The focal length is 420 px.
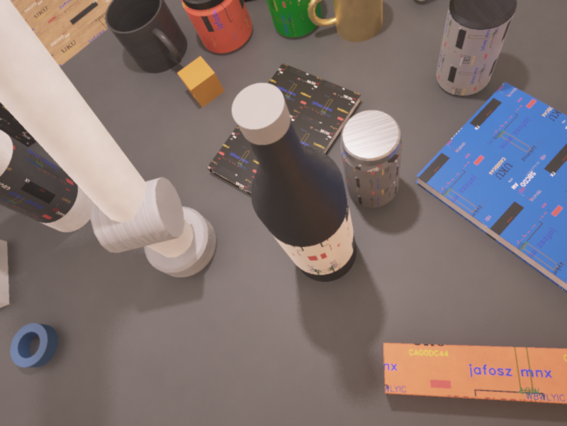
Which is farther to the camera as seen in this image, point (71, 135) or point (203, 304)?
point (203, 304)

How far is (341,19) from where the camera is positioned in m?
0.575

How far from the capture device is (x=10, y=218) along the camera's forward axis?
0.627 metres

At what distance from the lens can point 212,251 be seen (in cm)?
52.7

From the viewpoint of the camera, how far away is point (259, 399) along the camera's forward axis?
46.1 cm

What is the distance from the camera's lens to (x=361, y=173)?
42.2 cm

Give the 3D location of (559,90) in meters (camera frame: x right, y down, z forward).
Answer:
(0.339, -0.150, 0.511)

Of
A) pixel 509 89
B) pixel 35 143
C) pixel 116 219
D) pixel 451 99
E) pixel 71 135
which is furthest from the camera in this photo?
pixel 35 143

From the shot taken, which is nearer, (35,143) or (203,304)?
(203,304)

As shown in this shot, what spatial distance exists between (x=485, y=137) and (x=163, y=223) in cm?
37.8

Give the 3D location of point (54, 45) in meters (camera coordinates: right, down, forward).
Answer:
(-1.082, -0.791, 1.967)

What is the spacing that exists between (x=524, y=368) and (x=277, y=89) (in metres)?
0.348

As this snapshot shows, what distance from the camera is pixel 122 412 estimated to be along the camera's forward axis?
0.489 metres

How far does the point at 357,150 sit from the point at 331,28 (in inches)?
12.05

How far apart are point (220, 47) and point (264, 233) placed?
0.303 meters

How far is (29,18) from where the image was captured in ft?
6.813

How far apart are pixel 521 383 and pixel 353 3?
472 millimetres

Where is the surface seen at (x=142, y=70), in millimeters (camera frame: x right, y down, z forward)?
(-228, -230, 675)

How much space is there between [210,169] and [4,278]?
1.078 feet

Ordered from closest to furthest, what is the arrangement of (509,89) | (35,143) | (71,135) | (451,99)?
(71,135) → (509,89) → (451,99) → (35,143)

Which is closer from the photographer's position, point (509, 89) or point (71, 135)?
point (71, 135)

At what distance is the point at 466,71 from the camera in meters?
0.490

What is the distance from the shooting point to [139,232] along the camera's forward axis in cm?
41.4
